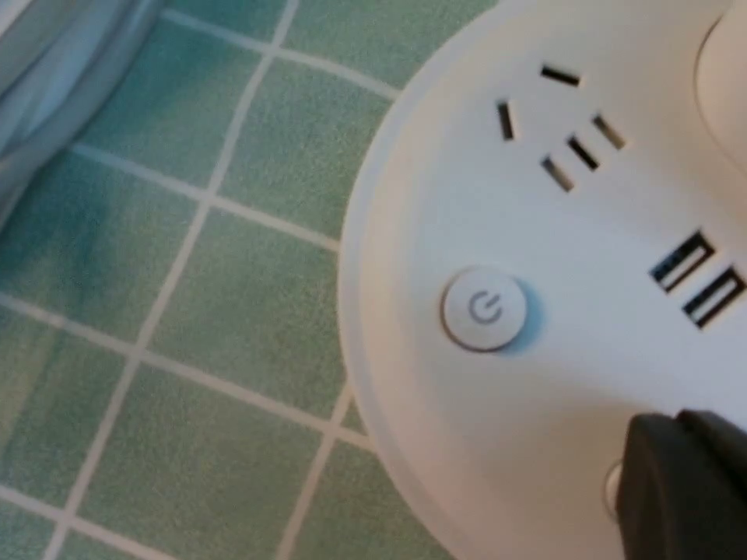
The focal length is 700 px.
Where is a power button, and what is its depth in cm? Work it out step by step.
Position in the image: (484, 309)
Edges: (444, 293), (523, 326)
Span in the image = sqrt((523 - 444)^2 + (326 - 293)^2) = 86 px
Actual span: about 1.5 cm
Distance from the camera = focal length * actual span / span in the image = 700 * 1.5 / 86 = 12.2 cm
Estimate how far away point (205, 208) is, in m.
0.161
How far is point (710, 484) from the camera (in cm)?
9.7
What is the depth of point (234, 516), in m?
0.154
